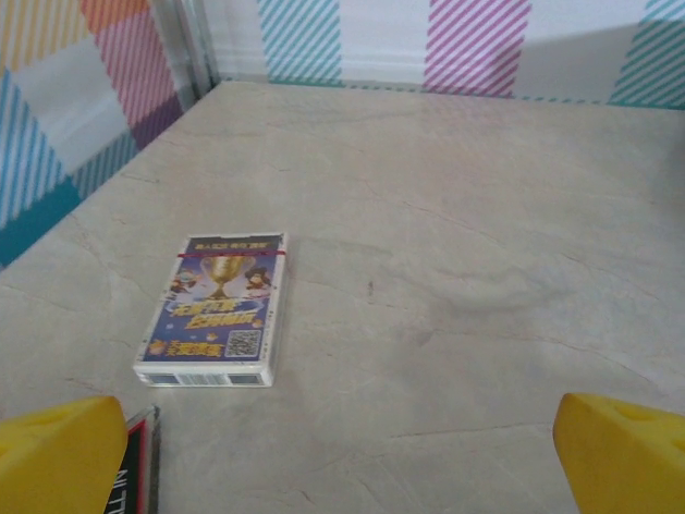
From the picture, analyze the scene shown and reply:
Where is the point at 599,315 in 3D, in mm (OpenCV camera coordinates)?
(129, 29, 215)

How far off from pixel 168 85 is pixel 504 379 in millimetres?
454

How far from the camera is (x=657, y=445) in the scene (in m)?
0.068

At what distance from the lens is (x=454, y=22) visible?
15.57 inches

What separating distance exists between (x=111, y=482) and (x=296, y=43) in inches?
17.77

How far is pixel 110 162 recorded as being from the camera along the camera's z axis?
0.404 meters

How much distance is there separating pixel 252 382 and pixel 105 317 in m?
0.098

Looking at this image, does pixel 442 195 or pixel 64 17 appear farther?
pixel 64 17

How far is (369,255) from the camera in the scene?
0.832 ft

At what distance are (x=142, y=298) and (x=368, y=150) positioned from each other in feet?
0.663

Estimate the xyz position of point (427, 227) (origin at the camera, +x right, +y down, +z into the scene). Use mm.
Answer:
(53, -19, 270)

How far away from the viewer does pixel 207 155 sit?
1.142 ft

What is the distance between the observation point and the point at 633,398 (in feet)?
0.598

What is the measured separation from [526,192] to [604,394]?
0.150m

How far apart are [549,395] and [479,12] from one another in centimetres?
34.6

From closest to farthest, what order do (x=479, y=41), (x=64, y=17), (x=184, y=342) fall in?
(x=184, y=342)
(x=64, y=17)
(x=479, y=41)

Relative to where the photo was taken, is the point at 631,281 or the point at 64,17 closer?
the point at 631,281

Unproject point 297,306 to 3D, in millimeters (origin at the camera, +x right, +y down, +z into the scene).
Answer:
(-24, 26, 227)

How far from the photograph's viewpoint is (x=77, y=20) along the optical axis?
347mm

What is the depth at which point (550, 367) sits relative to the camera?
0.195 meters

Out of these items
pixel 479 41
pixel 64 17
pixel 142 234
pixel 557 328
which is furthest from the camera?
pixel 479 41

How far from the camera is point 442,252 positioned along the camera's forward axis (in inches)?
9.95

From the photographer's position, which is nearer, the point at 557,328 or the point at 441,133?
the point at 557,328
